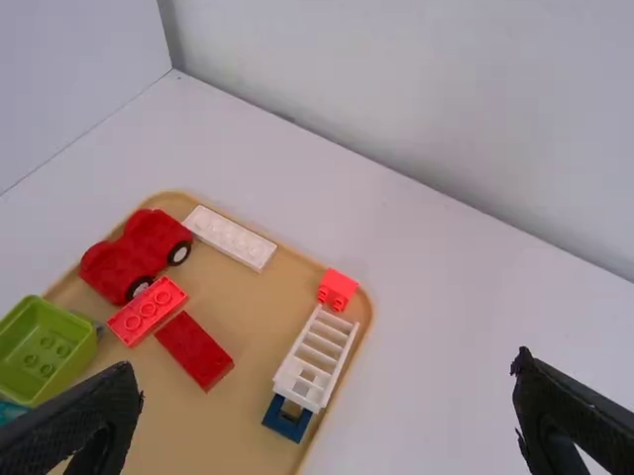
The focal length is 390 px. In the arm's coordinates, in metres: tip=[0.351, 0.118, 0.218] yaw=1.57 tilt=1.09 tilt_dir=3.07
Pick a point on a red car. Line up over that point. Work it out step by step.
Red car: pixel (137, 253)
Where the gripper would land: below the picture
Offset right in the picture ≈ -0.149 m
Offset up in the picture ≈ 0.173 m
Picture right, in the arm's axes = (cos(yaw), sin(yaw)) = (cos(1.57), sin(1.57)) = (0.001, 1.000)
Picture up, in the arm's axes = (-sin(yaw), cos(yaw)) = (-1.000, 0.001)
Move = offset right × picture right + offset up × picture up = -0.149 × (0.001, 1.000) + 0.173 × (-1.000, 0.001) = (-0.173, -0.149) m
Target = tip + move = (0.351, 0.118) + (-0.173, -0.149) = (0.178, -0.031) m
Distance to move = √((-0.173)² + (-0.149)²) = 0.228 m
Lined up already (within 0.02 m)? 0.228 ≥ 0.02, so no
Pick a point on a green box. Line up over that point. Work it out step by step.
Green box: pixel (43, 348)
Where the gripper would land: below the picture
Offset right in the picture ≈ -0.201 m
Offset up in the picture ≈ 0.085 m
Picture right, in the arm's axes = (cos(yaw), sin(yaw)) = (cos(1.57), sin(1.57)) = (0.001, 1.000)
Picture up, in the arm's axes = (-sin(yaw), cos(yaw)) = (-1.000, 0.001)
Move = offset right × picture right + offset up × picture up = -0.201 × (0.001, 1.000) + 0.085 × (-1.000, 0.001) = (-0.085, -0.201) m
Target = tip + move = (0.351, 0.118) + (-0.085, -0.201) = (0.266, -0.083) m
Distance to move = √((-0.085)² + (-0.201)²) = 0.218 m
Lined up already (within 0.02 m)? 0.218 ≥ 0.02, so no
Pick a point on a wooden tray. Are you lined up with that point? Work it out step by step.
Wooden tray: pixel (366, 308)
Where the gripper would land: below the picture
Offset right in the picture ≈ 0.069 m
Offset up in the picture ≈ 0.142 m
Picture right, in the arm's axes = (cos(yaw), sin(yaw)) = (cos(1.57), sin(1.57)) = (0.001, 1.000)
Picture up, in the arm's axes = (-sin(yaw), cos(yaw)) = (-1.000, 0.001)
Move = offset right × picture right + offset up × picture up = 0.069 × (0.001, 1.000) + 0.142 × (-1.000, 0.001) = (-0.142, 0.069) m
Target = tip + move = (0.351, 0.118) + (-0.142, 0.069) = (0.209, 0.187) m
Distance to move = √((-0.142)² + 0.069²) = 0.158 m
Lined up (within 0.02 m)? 0.158 ≥ 0.02, so no
